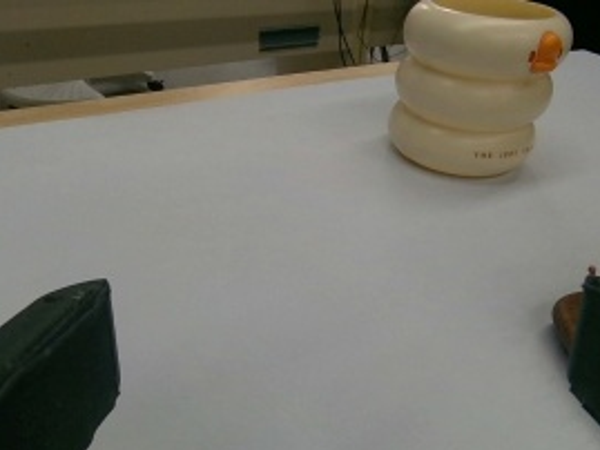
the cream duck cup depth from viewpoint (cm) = 29.1
